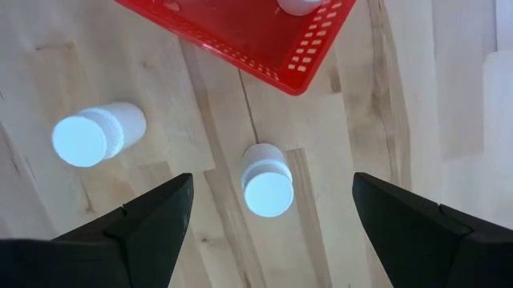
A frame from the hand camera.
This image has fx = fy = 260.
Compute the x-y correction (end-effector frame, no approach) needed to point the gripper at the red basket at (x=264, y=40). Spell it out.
zero centimetres to the left, then six centimetres up

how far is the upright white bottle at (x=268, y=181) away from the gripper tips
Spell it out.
seven centimetres

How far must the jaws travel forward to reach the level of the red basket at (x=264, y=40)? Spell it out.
fourteen centimetres

